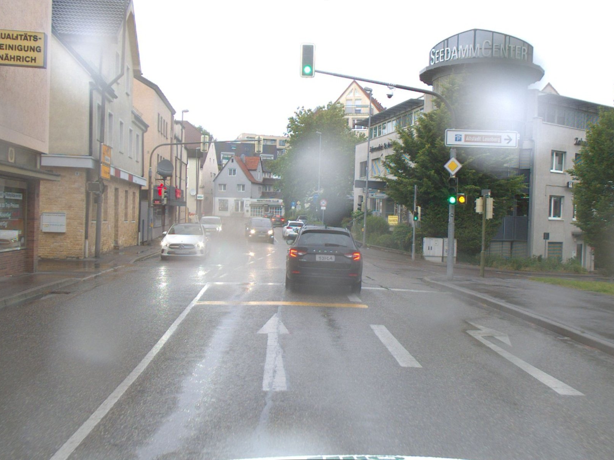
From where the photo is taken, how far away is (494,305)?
13.1 m

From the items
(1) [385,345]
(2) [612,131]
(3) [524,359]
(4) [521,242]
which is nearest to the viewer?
(3) [524,359]

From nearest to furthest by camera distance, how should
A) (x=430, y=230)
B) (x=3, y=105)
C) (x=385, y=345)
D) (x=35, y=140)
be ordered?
(x=385, y=345) < (x=3, y=105) < (x=35, y=140) < (x=430, y=230)

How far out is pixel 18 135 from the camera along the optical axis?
15.2m

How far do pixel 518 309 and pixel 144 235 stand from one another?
29.2m

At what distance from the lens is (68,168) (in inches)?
897

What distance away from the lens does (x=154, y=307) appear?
1128 centimetres

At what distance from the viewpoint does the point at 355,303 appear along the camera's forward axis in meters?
12.8

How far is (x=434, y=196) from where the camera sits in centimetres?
3836

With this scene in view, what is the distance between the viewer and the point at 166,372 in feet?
21.2

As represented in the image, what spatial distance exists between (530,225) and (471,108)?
1143 centimetres

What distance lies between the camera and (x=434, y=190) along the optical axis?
124 ft

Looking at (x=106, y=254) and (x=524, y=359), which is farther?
(x=106, y=254)

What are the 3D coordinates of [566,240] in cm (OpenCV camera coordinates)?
(1907, 76, 4498)

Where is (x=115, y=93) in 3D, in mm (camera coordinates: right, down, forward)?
(-8298, -5636, 27028)

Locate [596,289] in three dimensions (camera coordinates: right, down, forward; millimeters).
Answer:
(7423, 1472, 15706)

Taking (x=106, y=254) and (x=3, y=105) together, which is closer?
(x=3, y=105)

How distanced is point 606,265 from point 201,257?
664 inches

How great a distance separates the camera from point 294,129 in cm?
6979

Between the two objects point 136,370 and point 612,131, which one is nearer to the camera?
point 136,370

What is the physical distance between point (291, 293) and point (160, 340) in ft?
18.5

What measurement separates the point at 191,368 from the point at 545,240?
4217 cm

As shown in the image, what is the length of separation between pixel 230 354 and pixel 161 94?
38467 millimetres
